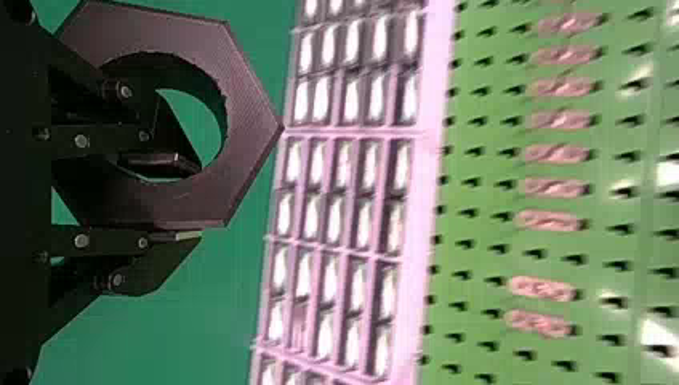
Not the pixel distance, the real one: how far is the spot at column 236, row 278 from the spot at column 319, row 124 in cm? A straight line from the spot at column 236, row 278 to the spot at column 319, row 124 would be 25.2 centimetres long.
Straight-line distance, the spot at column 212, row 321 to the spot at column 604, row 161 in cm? The Euclidean distance from the spot at column 212, row 321 to the spot at column 604, row 161 measures 58.3 centimetres.
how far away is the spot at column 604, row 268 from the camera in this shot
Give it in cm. Seen from the camera, the spot at column 604, row 268 lies at a depth of 46.9 centimetres.
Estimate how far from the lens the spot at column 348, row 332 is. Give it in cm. The depth at the spot at column 348, row 332 is 46.5 centimetres.
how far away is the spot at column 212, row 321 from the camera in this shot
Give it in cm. The camera sees the spot at column 212, row 321 at a depth of 45.8 centimetres.
